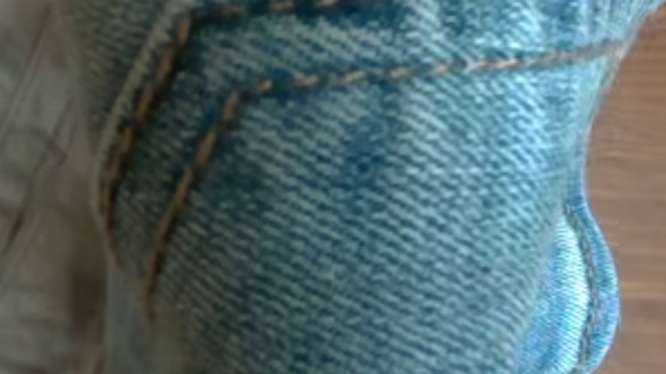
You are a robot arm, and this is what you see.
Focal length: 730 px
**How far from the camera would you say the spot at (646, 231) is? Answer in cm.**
I'd say 31.1 centimeters.

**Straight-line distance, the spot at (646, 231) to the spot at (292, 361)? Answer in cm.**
About 28.8 centimeters.

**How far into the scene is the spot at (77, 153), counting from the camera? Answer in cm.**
Depth: 23.0 centimeters.

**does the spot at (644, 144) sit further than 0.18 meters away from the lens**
yep

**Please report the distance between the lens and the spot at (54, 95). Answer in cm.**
Depth: 23.1 centimeters.

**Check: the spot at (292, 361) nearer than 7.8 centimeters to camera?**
yep

